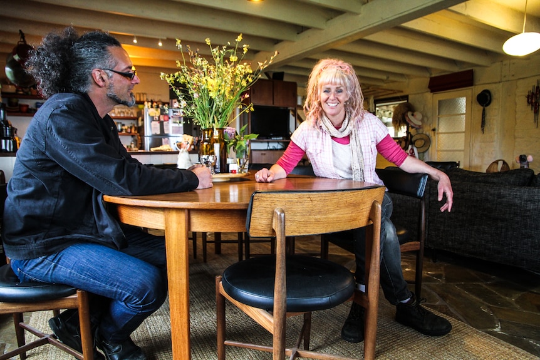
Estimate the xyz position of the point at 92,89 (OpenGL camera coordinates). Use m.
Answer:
(-0.72, 0.37, -1.39)

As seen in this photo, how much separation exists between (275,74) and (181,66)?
6.00 metres

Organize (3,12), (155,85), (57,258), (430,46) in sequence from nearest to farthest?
1. (57,258)
2. (3,12)
3. (430,46)
4. (155,85)

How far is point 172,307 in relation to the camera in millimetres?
1238

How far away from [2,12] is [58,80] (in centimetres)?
426

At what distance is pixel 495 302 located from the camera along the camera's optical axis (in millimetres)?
2215

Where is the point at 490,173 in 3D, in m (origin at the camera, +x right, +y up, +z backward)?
(1.83, 0.05, -2.86)

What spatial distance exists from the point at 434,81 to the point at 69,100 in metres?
9.35

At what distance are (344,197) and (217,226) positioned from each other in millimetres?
443

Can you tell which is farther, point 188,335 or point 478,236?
point 478,236

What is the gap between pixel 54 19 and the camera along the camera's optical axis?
456cm

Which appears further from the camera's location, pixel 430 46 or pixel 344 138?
pixel 430 46

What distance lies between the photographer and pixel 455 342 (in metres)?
1.71

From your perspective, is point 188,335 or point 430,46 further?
point 430,46

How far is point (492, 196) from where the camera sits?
8.75ft

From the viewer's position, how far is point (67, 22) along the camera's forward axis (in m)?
4.66

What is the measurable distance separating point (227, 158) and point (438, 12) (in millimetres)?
5017

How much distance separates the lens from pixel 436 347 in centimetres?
166

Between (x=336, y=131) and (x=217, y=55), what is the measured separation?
81 centimetres

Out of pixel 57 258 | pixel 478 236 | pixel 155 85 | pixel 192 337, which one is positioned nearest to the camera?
pixel 57 258

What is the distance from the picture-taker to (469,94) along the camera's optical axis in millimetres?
8367

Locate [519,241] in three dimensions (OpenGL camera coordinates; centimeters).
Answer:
(185, -46, -255)

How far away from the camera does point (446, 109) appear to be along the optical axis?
8.94 meters
